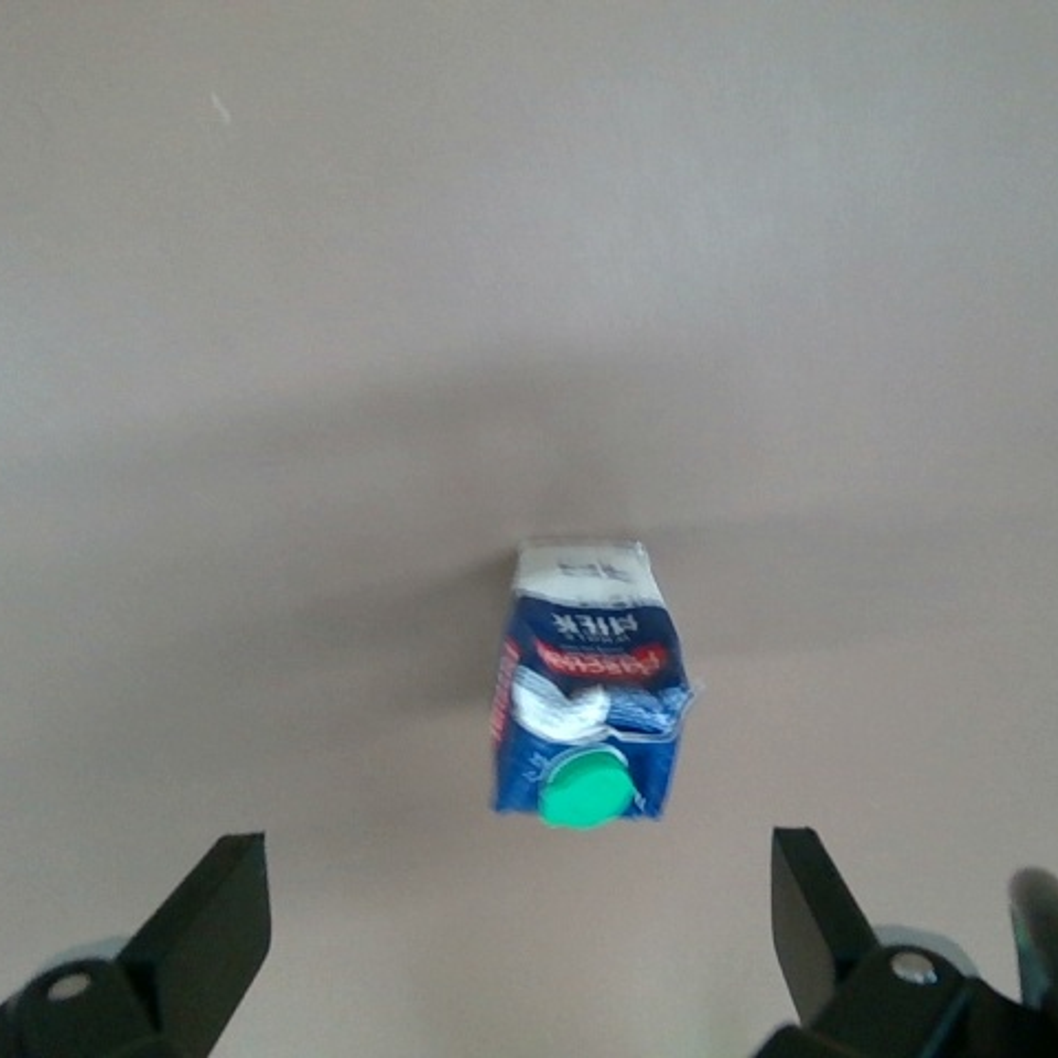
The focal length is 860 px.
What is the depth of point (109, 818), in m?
0.540
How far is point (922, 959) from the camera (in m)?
0.103
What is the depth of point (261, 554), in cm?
49.6
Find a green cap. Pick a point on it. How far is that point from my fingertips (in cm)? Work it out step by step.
Where the fingertips would meet: pixel (520, 843), depth ≈ 16.4 cm
Green cap: pixel (587, 792), depth ≈ 31.5 cm
Forward = object depth − fingertip depth = 31.5 − 16.4 = 15.1 cm
Right of the fingertips ≈ 1.5 cm
Down from the fingertips ≈ 3.6 cm
Straight-line distance = √(forward² + right² + down²) = √(15.1² + 1.5² + 3.6²) = 15.6 cm
